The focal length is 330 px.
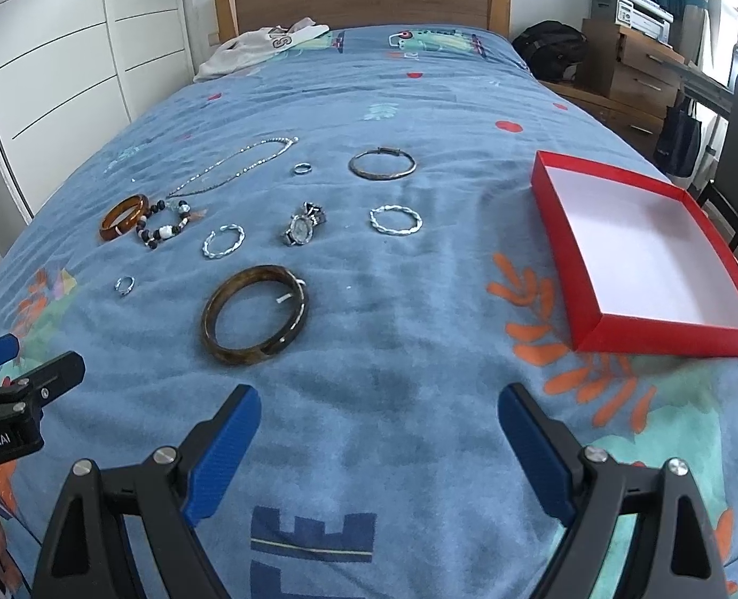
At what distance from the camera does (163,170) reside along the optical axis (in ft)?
1.263

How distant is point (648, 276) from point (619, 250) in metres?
0.037

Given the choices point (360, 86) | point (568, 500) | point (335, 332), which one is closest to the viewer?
point (568, 500)

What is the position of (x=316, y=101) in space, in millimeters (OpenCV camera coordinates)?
(-99, -362, 518)

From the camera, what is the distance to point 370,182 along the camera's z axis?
0.303 m

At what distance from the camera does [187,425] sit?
0.519 feet

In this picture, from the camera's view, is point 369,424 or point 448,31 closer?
point 369,424

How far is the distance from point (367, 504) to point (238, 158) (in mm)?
397

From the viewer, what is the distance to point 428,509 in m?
0.128

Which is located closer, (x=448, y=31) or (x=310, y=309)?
(x=310, y=309)

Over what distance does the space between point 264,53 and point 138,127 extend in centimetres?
68.1

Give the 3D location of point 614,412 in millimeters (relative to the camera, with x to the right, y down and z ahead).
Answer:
(140, 66, 141)

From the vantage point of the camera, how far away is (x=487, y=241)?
233mm

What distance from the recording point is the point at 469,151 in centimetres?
34.7

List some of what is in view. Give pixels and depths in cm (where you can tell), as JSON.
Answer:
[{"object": "empty red box", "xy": [646, 252], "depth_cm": 22.0}, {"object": "dark brown bangle", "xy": [253, 314]}, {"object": "black bag", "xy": [550, 49], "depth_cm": 100.6}, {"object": "thin dark bangle", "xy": [382, 165]}, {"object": "watch", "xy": [303, 225], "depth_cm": 25.3}, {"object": "white garment", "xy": [261, 46], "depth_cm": 102.2}]

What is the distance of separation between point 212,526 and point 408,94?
0.664 m

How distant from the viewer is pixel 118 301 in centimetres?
22.9

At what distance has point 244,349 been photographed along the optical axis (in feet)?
0.595
